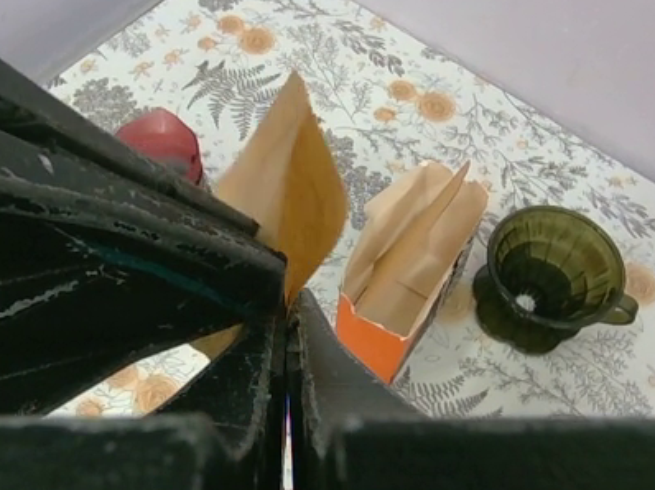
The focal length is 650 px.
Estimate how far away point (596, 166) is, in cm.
64.2
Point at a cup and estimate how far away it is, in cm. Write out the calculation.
Location: (552, 281)
Opposite edges: (475, 301), (618, 251)
Apparent size = √((618 - 475)² + (301 - 251)²) = 151 px
Real size ≈ 11.9 cm
Depth = focal length × real size / apparent size = 650 × 11.9 / 151 = 51.2 cm
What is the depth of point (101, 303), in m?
0.10
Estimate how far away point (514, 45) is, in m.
0.65
